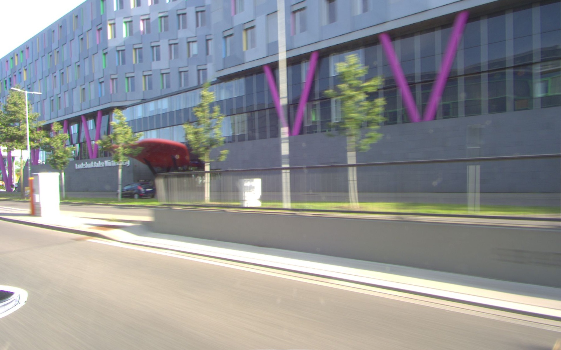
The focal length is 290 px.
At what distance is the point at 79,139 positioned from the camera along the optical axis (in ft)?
161

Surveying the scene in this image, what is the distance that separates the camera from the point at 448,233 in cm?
454

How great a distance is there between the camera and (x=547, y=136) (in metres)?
16.9

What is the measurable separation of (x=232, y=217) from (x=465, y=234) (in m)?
4.67

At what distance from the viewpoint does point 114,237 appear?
7748 millimetres

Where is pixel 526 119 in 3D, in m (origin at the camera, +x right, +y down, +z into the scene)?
(14.89, -3.54, 17.42)

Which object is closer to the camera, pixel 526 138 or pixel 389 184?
pixel 526 138

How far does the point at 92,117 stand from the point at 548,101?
183 feet

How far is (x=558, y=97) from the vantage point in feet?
57.8

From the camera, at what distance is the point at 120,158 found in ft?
71.5

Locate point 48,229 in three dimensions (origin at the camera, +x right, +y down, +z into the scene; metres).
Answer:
(-7.65, 1.55, 9.42)

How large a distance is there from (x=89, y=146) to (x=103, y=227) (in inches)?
1727

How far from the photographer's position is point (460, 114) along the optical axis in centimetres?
2025

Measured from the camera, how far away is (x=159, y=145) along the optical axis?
29273 millimetres

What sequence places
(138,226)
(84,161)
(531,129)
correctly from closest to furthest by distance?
(138,226) < (531,129) < (84,161)

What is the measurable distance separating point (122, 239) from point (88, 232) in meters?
1.66

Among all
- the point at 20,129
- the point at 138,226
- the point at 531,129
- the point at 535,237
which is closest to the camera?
the point at 535,237

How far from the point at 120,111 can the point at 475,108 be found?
2562cm

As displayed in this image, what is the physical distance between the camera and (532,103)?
18.2 metres

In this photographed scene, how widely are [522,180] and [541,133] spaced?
2827 mm

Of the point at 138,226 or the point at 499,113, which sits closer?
the point at 138,226

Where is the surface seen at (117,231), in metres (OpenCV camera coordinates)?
(-4.66, 1.42, 8.21)

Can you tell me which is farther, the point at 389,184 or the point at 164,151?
the point at 164,151
